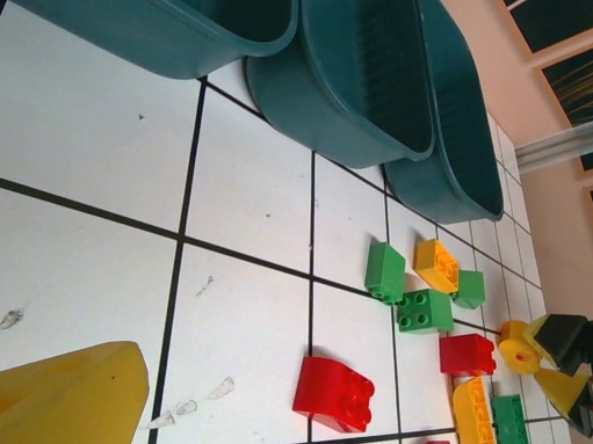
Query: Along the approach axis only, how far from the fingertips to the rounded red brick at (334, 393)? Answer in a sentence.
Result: The remaining forward travel before the fingers are even with the rounded red brick at (334, 393) is 0.121 meters.
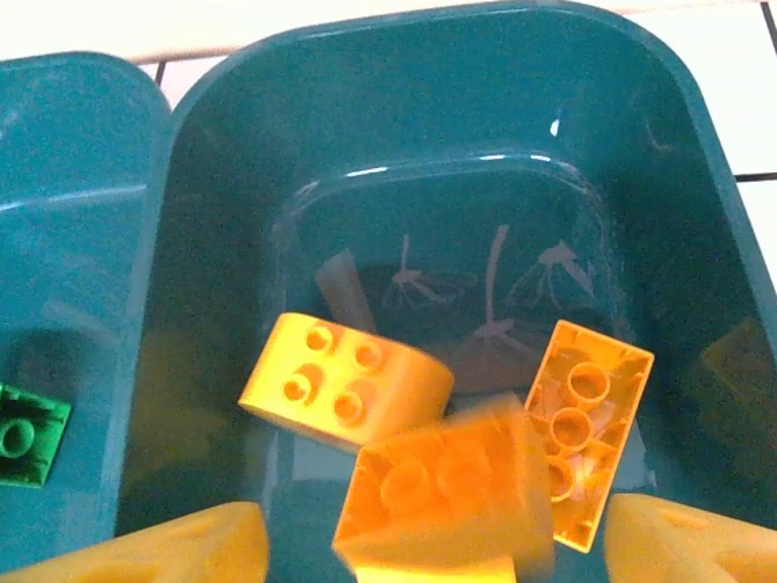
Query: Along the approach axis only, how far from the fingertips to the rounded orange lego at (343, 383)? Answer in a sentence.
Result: The remaining forward travel before the fingers are even with the rounded orange lego at (343, 383) is 0.065 meters.
